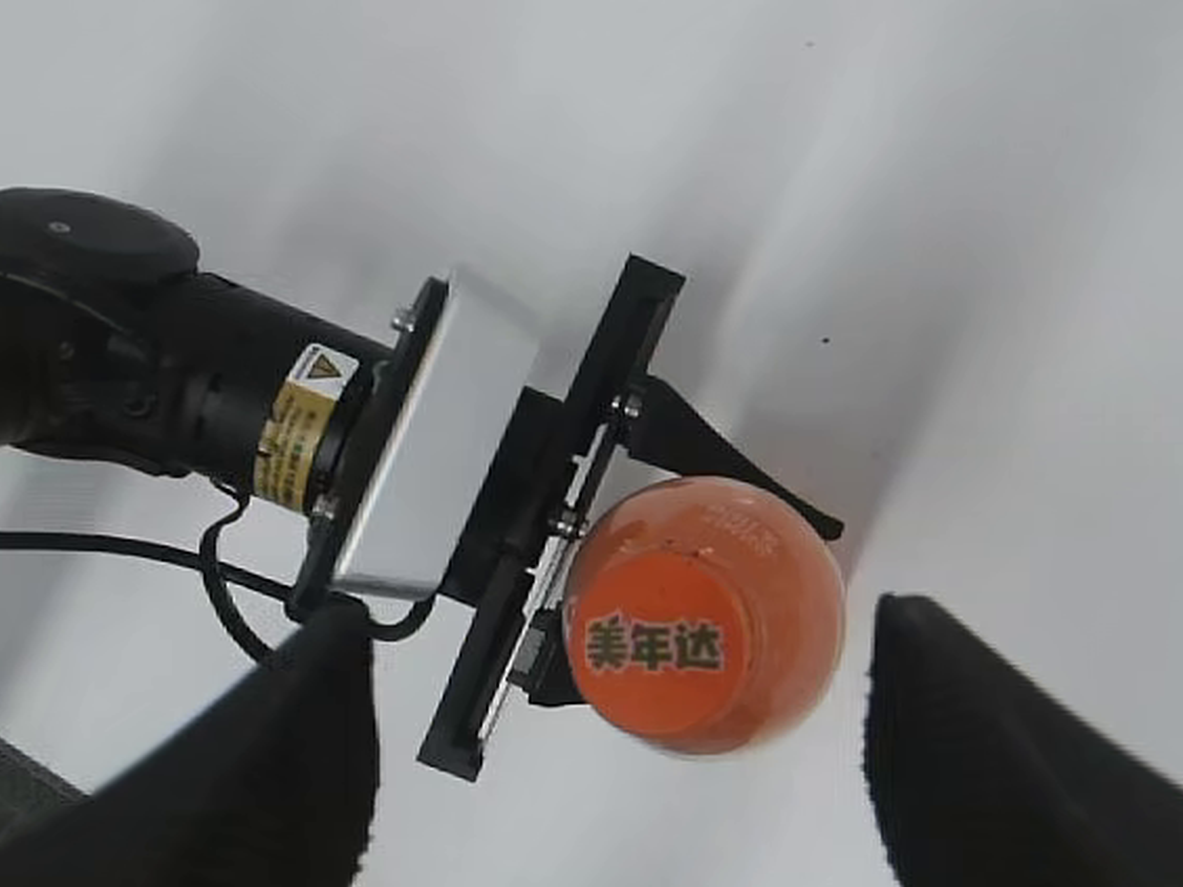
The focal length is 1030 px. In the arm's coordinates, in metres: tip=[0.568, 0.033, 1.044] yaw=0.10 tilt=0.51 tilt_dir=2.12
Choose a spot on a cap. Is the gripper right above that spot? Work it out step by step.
Cap: pixel (668, 640)
Where the gripper would land: (684, 633)
Offset right in the picture ≈ -0.002 m
Offset up in the picture ≈ -0.002 m
Picture right, in the arm's axes = (cos(yaw), sin(yaw)) = (cos(0.10), sin(0.10)) = (0.995, 0.100)
Picture up, in the arm's axes = (-sin(yaw), cos(yaw)) = (-0.100, 0.995)
Move = offset right × picture right + offset up × picture up = -0.002 × (0.995, 0.100) + (-0.002) × (-0.100, 0.995) = (-0.002, -0.002) m
Goal = tip + move = (0.568, 0.033) + (-0.002, -0.002) = (0.566, 0.031) m
Length of the move = √((-0.002)² + (-0.002)²) = 0.003 m
Lined up (within 0.02 m)? 0.003 < 0.02, so yes
